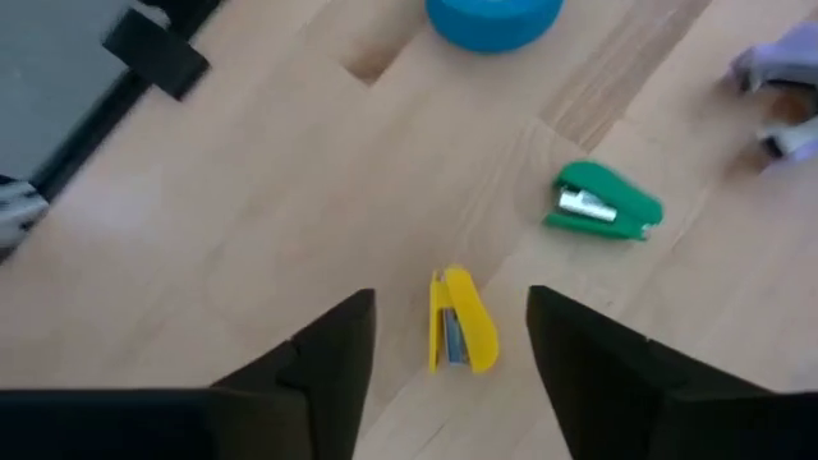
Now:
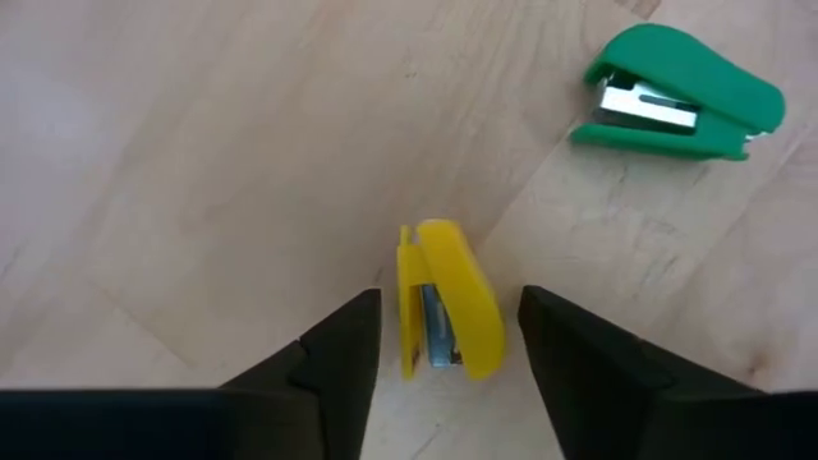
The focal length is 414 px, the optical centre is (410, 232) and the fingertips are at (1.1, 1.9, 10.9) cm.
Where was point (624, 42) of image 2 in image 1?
[572, 168]
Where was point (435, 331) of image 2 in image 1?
[452, 340]
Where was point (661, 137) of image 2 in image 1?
[595, 224]
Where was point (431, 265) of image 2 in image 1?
[451, 295]
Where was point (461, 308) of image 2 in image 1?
[470, 325]
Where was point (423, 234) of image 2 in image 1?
[447, 275]
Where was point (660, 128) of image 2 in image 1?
[595, 218]
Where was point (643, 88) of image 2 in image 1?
[584, 194]
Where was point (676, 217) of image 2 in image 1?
[609, 276]
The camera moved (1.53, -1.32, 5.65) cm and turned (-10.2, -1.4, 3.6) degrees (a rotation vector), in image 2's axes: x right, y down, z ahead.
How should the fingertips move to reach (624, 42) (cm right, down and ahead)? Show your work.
Same point in image 1: (572, 168)
Lens distortion: small
Corrected for the turn = (572, 168) rotated by (10.2, 1.4, -3.6) degrees = (585, 77)
Parallax in x = 585 − 624 = -39 px
Pixels from centre = 585 − 410 = 175 px
Depth = (focal length × move right − pixels from centre × move ahead) / parallax = (414 × 1.53 − 175 × 5.65) / (-39) = (633.42 − 988.75) / (-39) = -355.33 / (-39) = 9.1 cm
Right of the camera = (x − centre x) × depth / focal length = (624 − 410) × 9.1 / 414 = 4.7 cm
Down from the camera = (y − centre y) × depth / focal length = (42 − 232) × 9.1 / 414 = -4.2 cm
From the fingertips = (right, down, depth) − fingertips = (4.7, -4.2, 9.1) − (1.1, 1.9, 10.9) = (3.6, -6.1, -1.8) cm
Between the fingers? no
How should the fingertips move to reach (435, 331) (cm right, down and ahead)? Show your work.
Same point in image 1: (452, 340)
Lens distortion: small
Corrected for the turn = (452, 340) rotated by (10.2, 1.4, -3.6) degrees = (465, 261)
Parallax in y = 261 − 331 = -70 px
Pixels from centre = 261 − 232 = 29 px
Depth = (focal length × move down − pixels from centre × move ahead) / parallax = (414 × (-1.32) − 29 × 5.65) / (-70) = (-546.48 − 163.85) / (-70) = -710.33 / (-70) = 10.1 cm
Right of the camera = (x − centre x) × depth / focal length = (435 − 410) × 10.1 / 414 = 0.6 cm
Down from the camera = (y − centre y) × depth / focal length = (331 − 232) × 10.1 / 414 = 2.4 cm
From the fingertips = (right, down, depth) − fingertips = (0.6, 2.4, 10.1) − (1.1, 1.9, 10.9) = (-0.5, 0.5, -0.8) cm
Between the fingers? yes
